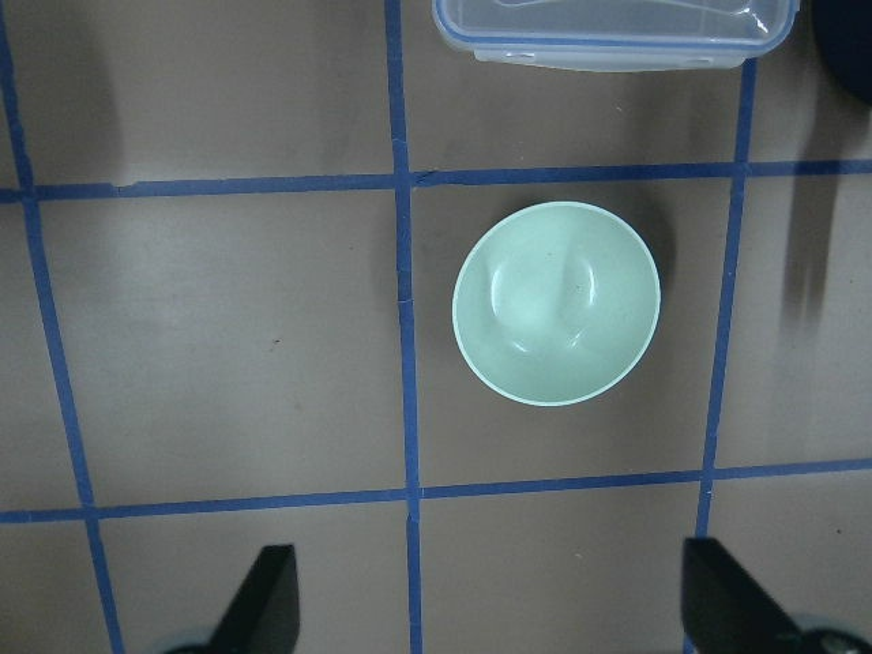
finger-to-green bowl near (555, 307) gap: 31 cm.
